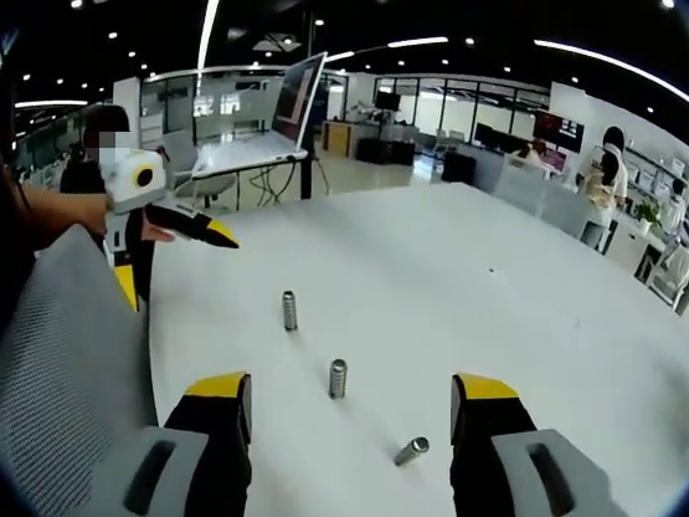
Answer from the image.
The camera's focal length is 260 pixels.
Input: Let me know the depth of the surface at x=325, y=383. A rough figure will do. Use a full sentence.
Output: The image puts the surface at x=325, y=383 at a depth of 0.26 metres.
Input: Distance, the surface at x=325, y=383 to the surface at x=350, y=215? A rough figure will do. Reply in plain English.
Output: Straight-line distance, the surface at x=325, y=383 to the surface at x=350, y=215: 0.47 metres.
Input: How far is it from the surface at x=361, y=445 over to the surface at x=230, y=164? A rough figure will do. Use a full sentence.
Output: The 3D distance between the surface at x=361, y=445 and the surface at x=230, y=164 comes to 0.56 metres.
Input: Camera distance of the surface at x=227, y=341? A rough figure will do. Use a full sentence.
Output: Seen from the camera, the surface at x=227, y=341 lies at a depth of 0.29 metres.
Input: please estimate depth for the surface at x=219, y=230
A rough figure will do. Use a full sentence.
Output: The surface at x=219, y=230 is at a depth of 0.29 metres.
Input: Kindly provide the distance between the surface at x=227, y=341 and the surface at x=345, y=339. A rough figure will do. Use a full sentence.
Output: The surface at x=227, y=341 and the surface at x=345, y=339 sit about 0.15 metres from each other.
